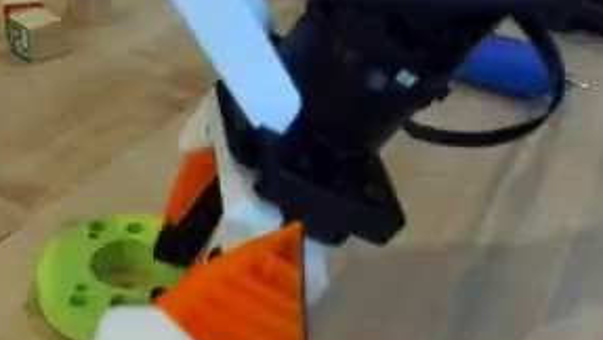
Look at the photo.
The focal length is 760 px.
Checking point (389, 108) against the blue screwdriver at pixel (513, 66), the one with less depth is point (389, 108).
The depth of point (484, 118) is 61.3 cm.
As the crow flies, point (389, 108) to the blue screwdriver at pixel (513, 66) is 38.0 cm.
